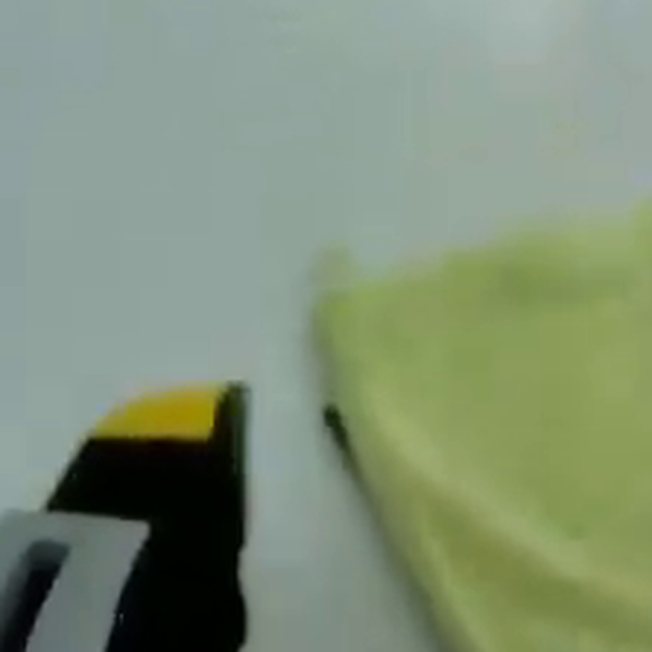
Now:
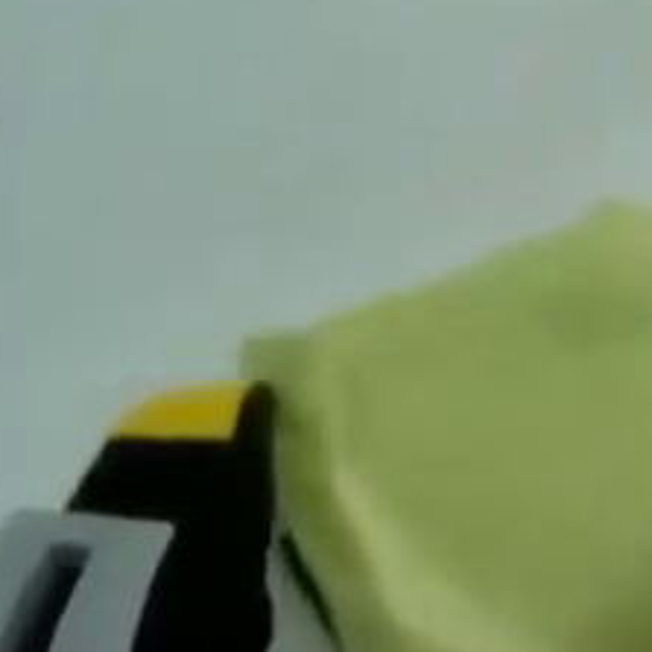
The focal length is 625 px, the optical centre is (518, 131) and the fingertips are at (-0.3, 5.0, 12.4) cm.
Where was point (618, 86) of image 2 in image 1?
[583, 137]
